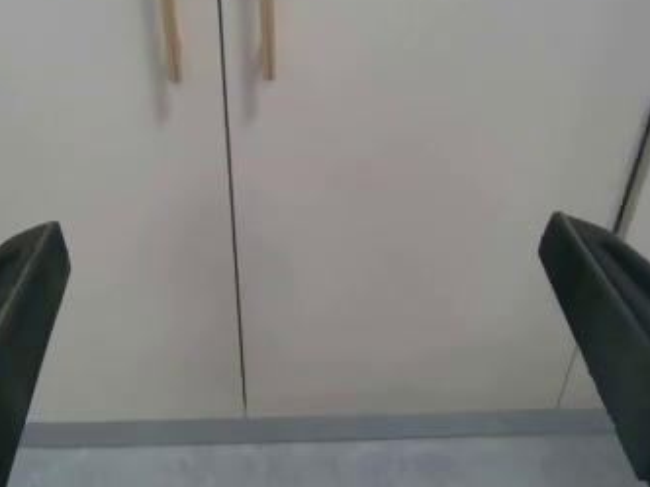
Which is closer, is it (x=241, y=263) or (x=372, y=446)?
(x=241, y=263)

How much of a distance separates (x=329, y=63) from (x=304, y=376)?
1.285ft

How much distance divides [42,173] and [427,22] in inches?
15.08

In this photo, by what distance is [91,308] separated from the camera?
690mm

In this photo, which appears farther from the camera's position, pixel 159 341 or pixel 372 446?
pixel 372 446

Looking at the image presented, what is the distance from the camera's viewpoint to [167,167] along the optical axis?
0.606 m

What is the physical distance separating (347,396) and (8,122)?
511 mm

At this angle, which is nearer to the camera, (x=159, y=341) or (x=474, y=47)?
(x=474, y=47)

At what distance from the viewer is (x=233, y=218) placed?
647 mm

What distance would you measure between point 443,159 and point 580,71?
5.57 inches

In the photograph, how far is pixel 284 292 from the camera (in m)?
0.707

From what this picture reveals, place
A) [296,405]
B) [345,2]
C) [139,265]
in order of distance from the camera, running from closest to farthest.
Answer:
[345,2] < [139,265] < [296,405]

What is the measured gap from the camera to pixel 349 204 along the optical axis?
0.653 metres

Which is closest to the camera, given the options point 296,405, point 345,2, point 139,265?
point 345,2

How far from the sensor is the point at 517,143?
636 mm

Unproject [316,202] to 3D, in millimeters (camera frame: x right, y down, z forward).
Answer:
(-11, -42, 647)

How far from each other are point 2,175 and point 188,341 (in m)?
0.278

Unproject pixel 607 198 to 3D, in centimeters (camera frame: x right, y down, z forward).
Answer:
(28.8, -4.6, 68.2)

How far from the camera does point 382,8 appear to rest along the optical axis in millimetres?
549

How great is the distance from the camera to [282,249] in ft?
2.214

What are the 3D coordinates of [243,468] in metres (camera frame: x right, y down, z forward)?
(-0.117, 0.319, 0.879)

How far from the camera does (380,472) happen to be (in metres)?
0.892

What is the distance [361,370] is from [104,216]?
0.363 m
